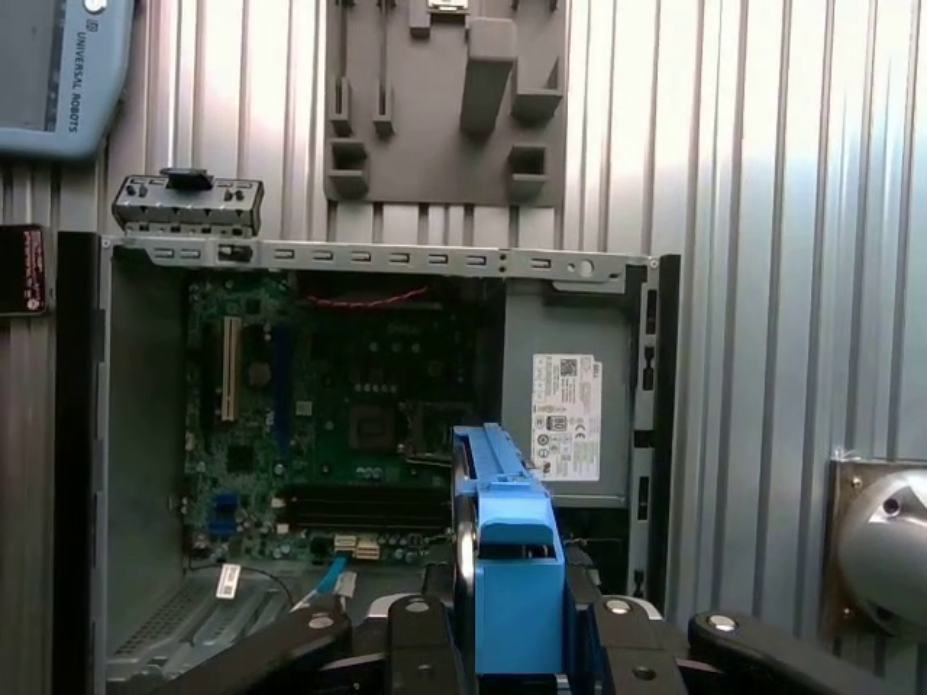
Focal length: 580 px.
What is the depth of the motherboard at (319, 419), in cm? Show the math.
Actual span ≈ 22.7 cm
Edge pixels: (186, 415), (455, 424)
Span in pixels = √((455 - 186)² + (424 - 415)²) = 269 px
Depth = focal length · actual span / span in pixels = 580 · 22.7 / 269 = 48.9 cm
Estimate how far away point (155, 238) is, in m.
0.325
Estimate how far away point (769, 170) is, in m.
0.513
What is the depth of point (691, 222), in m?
0.511
